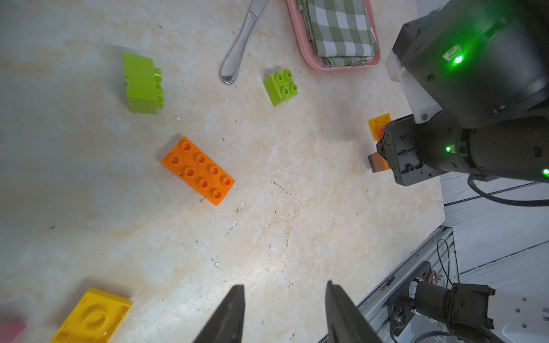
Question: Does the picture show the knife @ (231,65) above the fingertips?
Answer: Yes

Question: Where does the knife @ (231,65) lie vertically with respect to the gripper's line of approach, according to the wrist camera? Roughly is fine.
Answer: Up: 10cm

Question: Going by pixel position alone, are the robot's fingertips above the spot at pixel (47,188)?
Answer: No

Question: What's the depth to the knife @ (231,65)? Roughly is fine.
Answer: 22cm

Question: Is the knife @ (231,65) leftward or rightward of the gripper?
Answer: Left

